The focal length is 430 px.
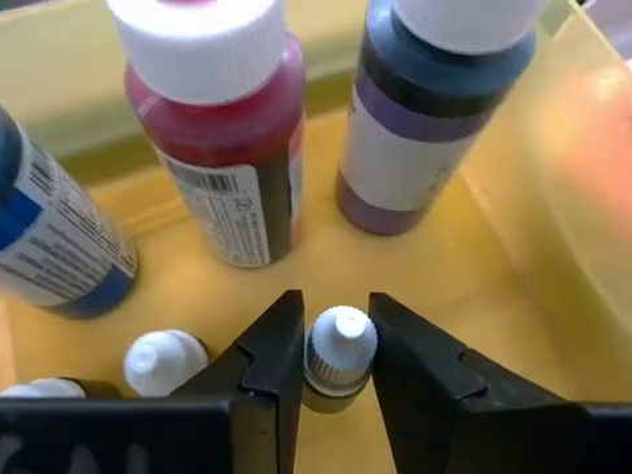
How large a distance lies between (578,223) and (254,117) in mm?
99

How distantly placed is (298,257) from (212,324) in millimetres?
36

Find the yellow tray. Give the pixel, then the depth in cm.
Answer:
[565,224], 12.7 cm

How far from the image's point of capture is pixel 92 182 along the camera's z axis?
151mm

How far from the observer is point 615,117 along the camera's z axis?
0.102 meters

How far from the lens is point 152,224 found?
0.490ft

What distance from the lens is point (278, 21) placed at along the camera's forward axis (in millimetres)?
66

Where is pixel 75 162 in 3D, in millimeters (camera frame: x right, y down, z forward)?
(-82, -25, 143)

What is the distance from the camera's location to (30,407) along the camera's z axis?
3.3cm

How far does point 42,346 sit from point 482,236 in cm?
15.2

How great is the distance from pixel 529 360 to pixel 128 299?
13.2 centimetres

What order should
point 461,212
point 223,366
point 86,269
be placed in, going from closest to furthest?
point 223,366, point 86,269, point 461,212

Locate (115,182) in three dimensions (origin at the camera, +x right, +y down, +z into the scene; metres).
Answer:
(-0.074, -0.020, 0.154)

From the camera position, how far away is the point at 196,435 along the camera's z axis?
1.36 inches

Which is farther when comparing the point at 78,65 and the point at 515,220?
the point at 515,220

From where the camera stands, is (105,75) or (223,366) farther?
(105,75)

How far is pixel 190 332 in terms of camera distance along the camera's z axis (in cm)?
13.7

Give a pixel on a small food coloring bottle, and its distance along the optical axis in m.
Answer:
(340, 354), 0.087 m

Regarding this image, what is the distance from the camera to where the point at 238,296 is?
0.464 feet
